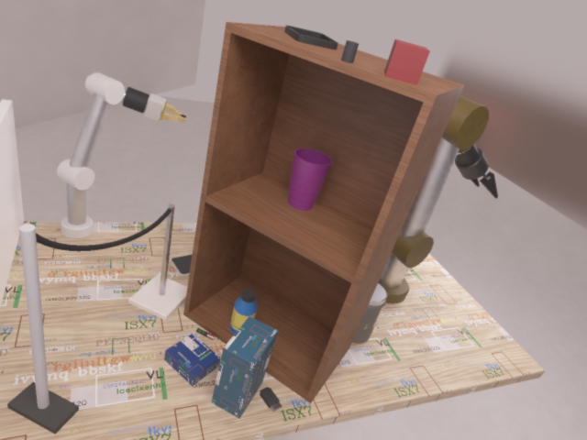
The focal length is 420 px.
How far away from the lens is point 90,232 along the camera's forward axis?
3.737ft

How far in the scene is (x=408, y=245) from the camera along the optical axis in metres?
1.107

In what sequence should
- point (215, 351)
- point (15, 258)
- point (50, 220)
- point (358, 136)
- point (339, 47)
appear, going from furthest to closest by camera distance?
point (50, 220)
point (15, 258)
point (215, 351)
point (358, 136)
point (339, 47)

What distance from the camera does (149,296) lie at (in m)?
0.983

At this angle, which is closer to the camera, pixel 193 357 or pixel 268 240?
pixel 193 357

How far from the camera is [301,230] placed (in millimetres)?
791

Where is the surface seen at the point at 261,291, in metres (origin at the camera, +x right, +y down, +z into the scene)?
(-0.083, 0.188, 1.096)

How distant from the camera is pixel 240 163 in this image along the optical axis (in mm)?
872

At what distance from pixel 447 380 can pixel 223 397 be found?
54.6 centimetres

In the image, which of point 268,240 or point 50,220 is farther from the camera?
point 50,220

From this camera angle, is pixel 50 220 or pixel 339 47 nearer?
pixel 339 47

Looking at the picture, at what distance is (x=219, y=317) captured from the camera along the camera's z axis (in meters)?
0.983

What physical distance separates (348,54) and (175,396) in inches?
26.75

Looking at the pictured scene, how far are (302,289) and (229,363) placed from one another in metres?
0.329

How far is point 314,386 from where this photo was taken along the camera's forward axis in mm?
836

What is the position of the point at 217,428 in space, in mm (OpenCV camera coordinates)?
(-138, 381, 766)

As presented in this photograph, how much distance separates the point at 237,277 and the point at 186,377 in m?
0.332

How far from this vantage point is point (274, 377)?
0.888 meters

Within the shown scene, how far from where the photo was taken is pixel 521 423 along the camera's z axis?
2.067 metres

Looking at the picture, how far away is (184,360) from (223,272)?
0.250 metres

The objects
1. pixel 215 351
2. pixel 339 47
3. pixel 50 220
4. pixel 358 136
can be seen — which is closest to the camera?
pixel 339 47

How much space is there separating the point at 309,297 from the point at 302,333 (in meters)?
0.086

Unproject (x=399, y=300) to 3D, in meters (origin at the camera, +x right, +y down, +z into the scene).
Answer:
(0.304, 0.230, 1.202)
